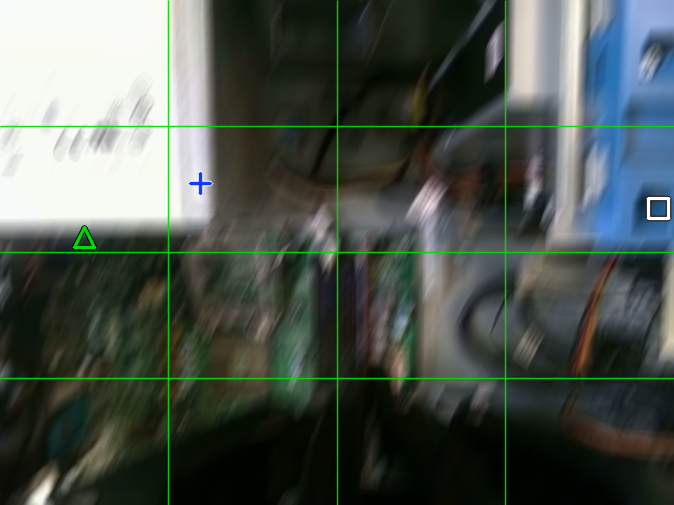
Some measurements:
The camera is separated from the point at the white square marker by 12 cm.
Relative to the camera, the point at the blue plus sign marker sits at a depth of 13 cm.
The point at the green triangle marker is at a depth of 27 cm.
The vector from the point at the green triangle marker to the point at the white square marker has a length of 30 cm.
